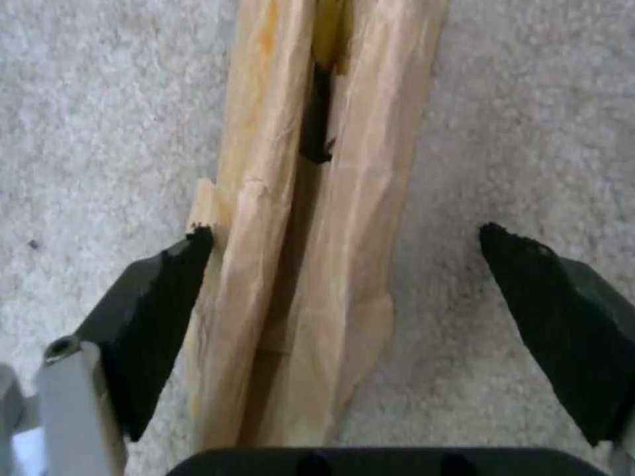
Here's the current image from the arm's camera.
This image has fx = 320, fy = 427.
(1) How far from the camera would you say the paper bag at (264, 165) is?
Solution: about 9.8 cm
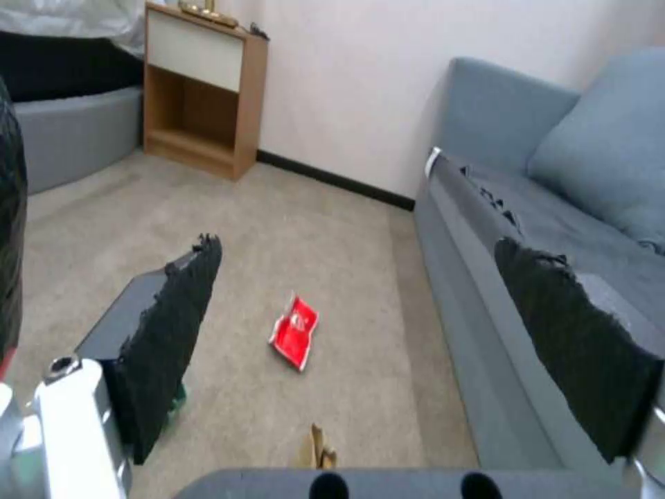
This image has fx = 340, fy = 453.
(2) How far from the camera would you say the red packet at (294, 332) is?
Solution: about 72.9 cm
